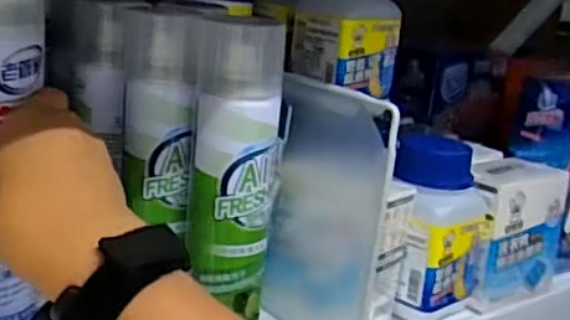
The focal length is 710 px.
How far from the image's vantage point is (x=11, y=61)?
0.382 metres

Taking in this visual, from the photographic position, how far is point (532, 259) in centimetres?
57.9

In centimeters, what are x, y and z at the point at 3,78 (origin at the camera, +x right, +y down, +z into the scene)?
(-15.8, -4.5, 37.9)

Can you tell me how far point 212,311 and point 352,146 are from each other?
17.6cm

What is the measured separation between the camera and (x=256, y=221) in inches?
17.12

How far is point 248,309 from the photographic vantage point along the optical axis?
45.9cm

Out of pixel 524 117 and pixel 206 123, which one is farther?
pixel 524 117

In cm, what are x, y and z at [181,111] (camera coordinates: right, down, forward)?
(-6.4, -3.1, 43.6)

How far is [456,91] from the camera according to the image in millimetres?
724

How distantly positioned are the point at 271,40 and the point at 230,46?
0.94 inches

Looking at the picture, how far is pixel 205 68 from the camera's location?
41.5 cm

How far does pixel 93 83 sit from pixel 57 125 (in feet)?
0.380

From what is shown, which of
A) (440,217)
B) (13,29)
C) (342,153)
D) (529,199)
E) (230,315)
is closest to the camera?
(230,315)

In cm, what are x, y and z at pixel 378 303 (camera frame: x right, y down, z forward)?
(6.5, 10.2, 52.3)

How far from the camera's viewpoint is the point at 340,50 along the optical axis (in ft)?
1.780

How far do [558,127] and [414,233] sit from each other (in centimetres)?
17.4

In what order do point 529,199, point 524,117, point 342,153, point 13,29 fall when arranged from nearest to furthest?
point 13,29
point 342,153
point 529,199
point 524,117

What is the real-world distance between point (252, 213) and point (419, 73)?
332 millimetres

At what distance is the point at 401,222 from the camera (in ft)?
1.661

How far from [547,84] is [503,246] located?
145 mm

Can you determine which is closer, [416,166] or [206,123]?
[206,123]

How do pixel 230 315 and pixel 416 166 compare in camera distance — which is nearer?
pixel 230 315

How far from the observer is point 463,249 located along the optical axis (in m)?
0.525
